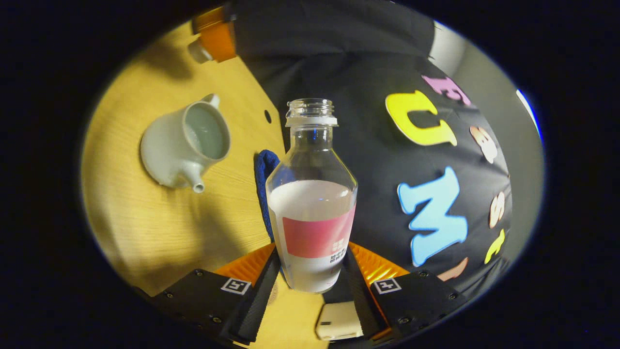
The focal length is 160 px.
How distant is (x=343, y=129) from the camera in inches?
20.40

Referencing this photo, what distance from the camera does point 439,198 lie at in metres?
0.383

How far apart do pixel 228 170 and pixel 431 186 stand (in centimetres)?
56.7

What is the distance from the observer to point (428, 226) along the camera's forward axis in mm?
367

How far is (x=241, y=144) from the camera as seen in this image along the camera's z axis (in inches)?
10.75

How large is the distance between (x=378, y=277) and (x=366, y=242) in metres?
0.380

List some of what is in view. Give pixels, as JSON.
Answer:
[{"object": "bottle", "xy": [312, 203]}, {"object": "towel", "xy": [263, 189]}]

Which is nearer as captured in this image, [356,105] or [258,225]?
[258,225]

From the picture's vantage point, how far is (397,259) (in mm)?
357

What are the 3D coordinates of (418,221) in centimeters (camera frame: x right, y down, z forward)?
(33.8, 15.4, 38.1)

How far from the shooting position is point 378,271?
7.6cm

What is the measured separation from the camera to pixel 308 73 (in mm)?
561

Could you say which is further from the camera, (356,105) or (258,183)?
(356,105)

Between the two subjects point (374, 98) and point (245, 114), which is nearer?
point (245, 114)

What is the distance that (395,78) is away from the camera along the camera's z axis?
0.533 metres

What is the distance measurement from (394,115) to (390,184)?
12.15 inches

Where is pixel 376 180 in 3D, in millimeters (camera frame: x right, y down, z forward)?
(204, 5, 446)

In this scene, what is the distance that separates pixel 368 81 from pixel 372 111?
0.750 ft
